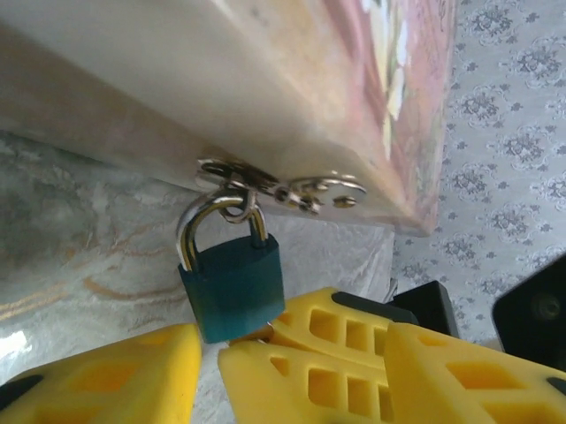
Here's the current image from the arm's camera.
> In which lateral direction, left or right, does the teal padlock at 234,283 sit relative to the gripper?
left
